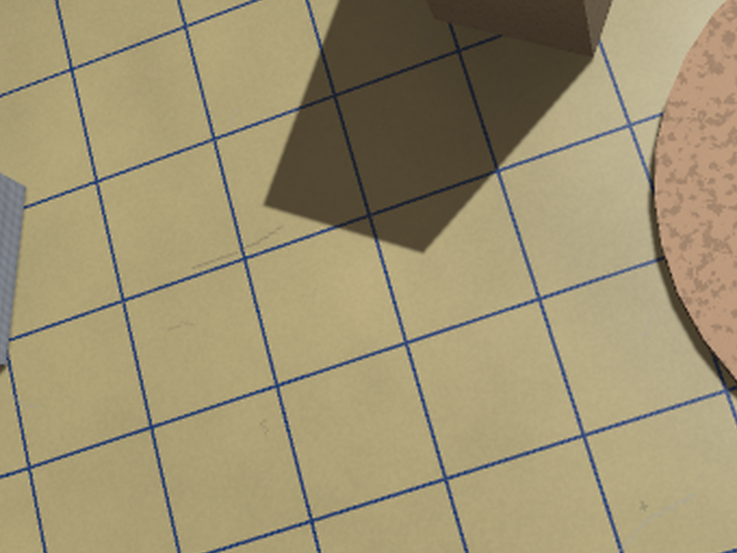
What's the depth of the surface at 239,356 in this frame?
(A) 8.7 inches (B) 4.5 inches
A
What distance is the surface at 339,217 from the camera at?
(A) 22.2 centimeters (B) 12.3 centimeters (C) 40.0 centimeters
A
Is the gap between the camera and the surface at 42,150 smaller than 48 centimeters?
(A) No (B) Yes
B
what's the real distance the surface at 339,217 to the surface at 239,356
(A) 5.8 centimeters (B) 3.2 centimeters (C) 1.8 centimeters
B
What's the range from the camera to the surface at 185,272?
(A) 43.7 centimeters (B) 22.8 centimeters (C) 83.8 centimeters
B
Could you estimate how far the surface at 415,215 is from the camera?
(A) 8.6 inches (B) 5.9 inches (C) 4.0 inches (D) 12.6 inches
A
